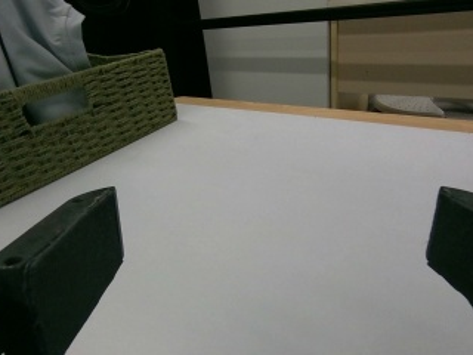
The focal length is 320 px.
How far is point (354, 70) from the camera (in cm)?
145.4
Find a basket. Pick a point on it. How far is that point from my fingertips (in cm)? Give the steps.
Where the fingertips would meet: pixel (270, 196), depth ≈ 11.2 cm
Basket: pixel (0, 157), depth ≈ 36.2 cm
Forward = object depth − fingertip depth = 36.2 − 11.2 = 25.0 cm
Right of the fingertips ≈ -28.6 cm
Down from the fingertips ≈ -2.9 cm
Total distance = √(forward² + right² + down²) = √(25.0² + (-28.6)² + (-2.9)²) = 38.1 cm
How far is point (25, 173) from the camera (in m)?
0.385
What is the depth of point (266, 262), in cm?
24.7
